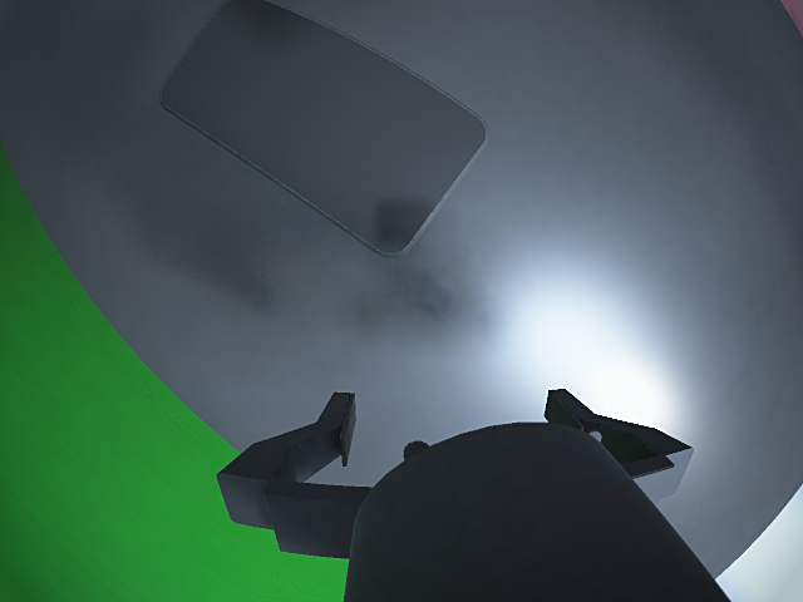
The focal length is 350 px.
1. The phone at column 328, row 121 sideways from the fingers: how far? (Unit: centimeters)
That's 4.9 cm left.
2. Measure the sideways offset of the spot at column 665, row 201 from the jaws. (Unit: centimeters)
Estimate: 12.0 cm right.
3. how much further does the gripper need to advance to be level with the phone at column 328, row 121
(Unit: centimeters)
The phone at column 328, row 121: 3.3 cm.
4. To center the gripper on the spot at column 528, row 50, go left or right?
My answer: right.
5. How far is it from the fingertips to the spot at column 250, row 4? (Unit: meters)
My estimate: 0.203 m.
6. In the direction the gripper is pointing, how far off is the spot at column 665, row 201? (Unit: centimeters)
Still 3.9 cm.
